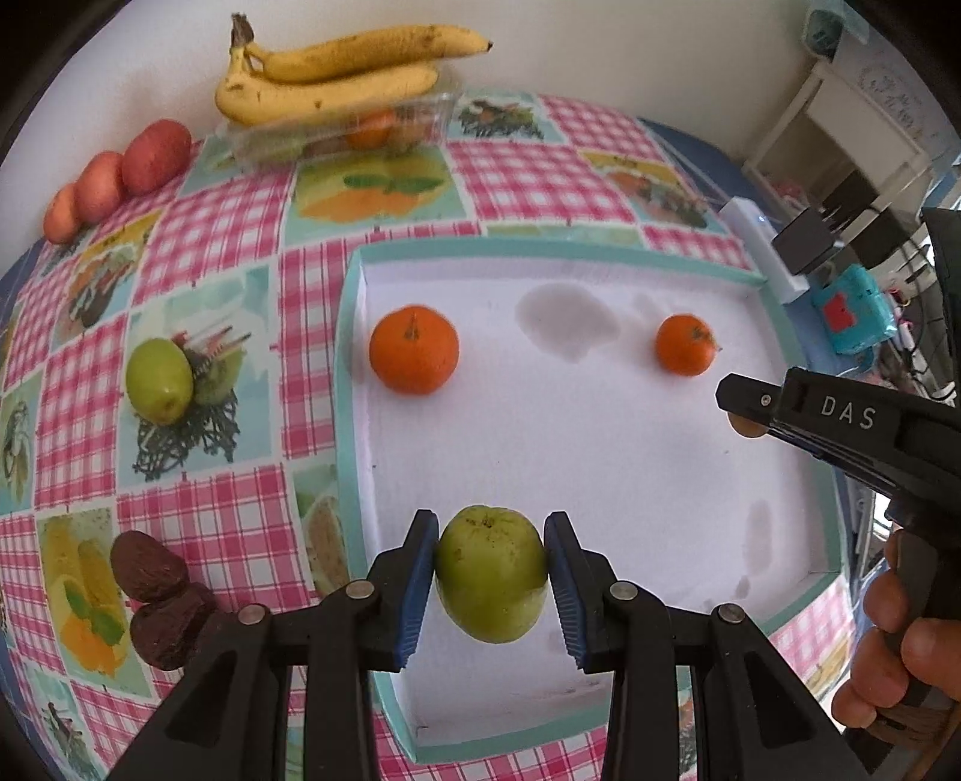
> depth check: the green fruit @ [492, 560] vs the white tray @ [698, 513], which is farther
white tray
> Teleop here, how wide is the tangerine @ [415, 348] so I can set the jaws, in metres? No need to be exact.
0.04
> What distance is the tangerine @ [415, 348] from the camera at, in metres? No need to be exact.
0.14
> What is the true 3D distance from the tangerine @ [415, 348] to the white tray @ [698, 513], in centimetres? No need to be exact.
17
